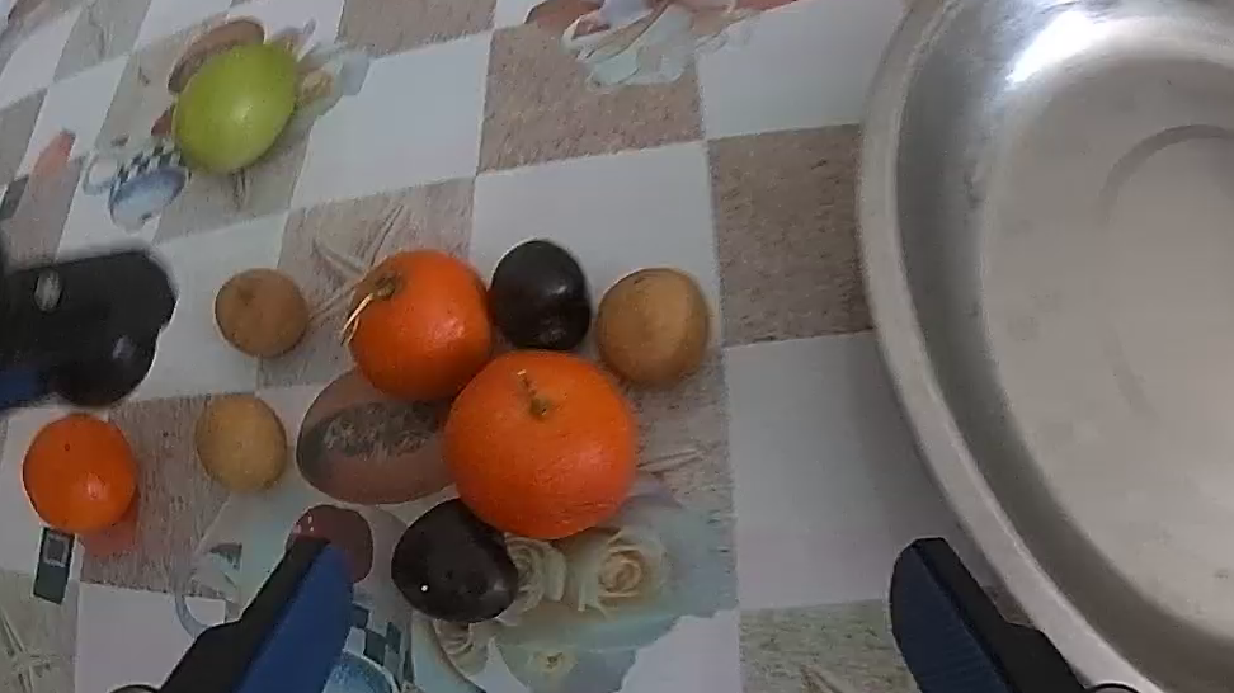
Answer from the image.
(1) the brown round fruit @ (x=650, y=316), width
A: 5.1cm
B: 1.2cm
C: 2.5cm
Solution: C
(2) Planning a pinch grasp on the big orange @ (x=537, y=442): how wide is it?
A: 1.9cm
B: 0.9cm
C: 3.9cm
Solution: C
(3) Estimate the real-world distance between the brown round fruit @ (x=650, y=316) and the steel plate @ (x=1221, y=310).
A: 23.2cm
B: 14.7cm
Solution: B
